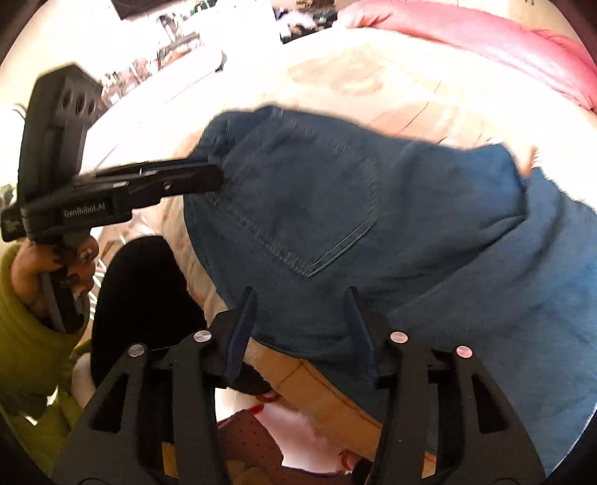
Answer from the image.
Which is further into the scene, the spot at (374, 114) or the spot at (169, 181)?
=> The spot at (374, 114)
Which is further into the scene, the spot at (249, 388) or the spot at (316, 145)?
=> The spot at (249, 388)
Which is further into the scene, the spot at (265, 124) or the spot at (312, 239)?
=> The spot at (265, 124)
